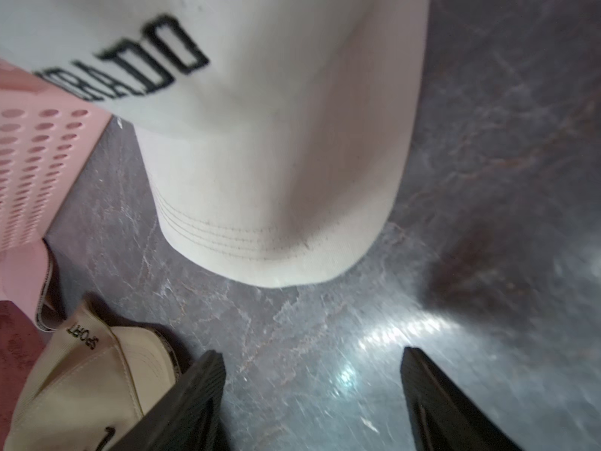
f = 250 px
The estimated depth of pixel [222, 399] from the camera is 8.8 inches.
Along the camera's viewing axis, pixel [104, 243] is 10.5 inches out.
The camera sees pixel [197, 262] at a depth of 6.2 inches.
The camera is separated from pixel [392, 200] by 4.0 inches.
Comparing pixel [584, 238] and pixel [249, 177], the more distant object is pixel [249, 177].
